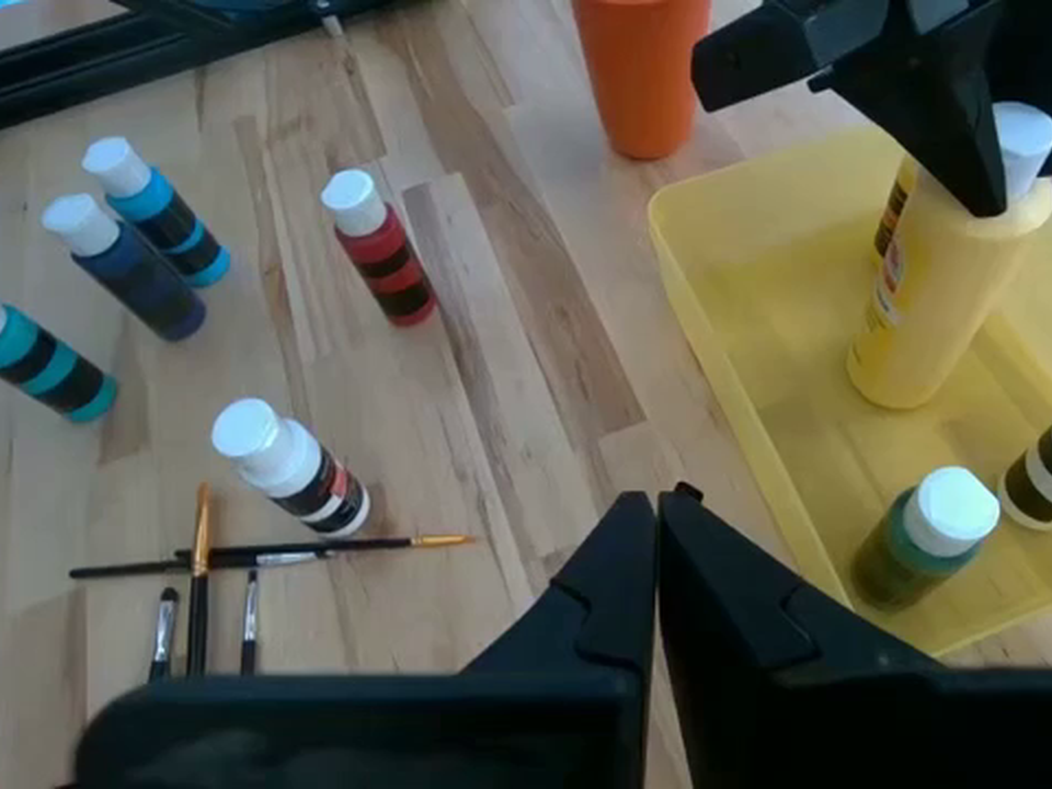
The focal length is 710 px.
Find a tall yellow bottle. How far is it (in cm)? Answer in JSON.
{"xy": [954, 255], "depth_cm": 26.8}
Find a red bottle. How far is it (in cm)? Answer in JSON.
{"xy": [373, 237], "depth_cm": 36.9}
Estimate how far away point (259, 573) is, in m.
0.365
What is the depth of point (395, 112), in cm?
53.2
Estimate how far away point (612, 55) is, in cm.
40.0
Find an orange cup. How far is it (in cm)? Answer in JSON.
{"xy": [641, 33], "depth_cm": 38.0}
